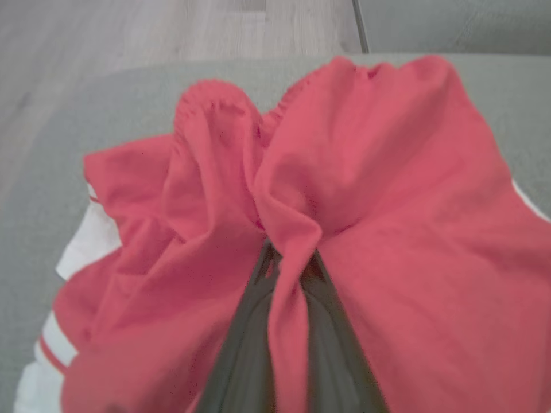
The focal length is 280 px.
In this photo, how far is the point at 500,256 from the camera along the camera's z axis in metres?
0.103

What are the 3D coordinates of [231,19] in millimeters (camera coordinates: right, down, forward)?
(-141, -605, 928)

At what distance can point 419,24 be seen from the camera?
0.435 m

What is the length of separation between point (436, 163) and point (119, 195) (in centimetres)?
14.9

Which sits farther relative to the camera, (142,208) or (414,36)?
(414,36)

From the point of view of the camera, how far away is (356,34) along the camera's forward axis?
87.2 centimetres

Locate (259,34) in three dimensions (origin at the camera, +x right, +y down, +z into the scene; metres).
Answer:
(-0.048, -0.535, 0.888)

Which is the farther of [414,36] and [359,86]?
[414,36]

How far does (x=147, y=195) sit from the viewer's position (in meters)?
0.137

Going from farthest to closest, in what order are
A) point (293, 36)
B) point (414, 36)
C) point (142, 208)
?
point (293, 36)
point (414, 36)
point (142, 208)

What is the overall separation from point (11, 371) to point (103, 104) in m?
0.184

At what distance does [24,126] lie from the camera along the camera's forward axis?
753 mm

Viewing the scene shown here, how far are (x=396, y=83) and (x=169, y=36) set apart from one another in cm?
97.9

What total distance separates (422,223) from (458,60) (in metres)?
0.211

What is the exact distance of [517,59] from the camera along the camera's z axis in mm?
237

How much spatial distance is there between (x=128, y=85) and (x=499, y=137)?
28.3 centimetres

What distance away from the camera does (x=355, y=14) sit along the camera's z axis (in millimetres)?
834

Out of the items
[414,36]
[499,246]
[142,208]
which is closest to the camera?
[499,246]

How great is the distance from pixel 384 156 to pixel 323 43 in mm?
886

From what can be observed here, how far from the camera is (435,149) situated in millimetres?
127

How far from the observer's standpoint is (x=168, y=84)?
0.230 metres

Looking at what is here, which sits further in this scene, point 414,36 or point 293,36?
point 293,36

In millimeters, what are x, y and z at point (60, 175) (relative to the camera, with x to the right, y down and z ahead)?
(-144, -20, 191)
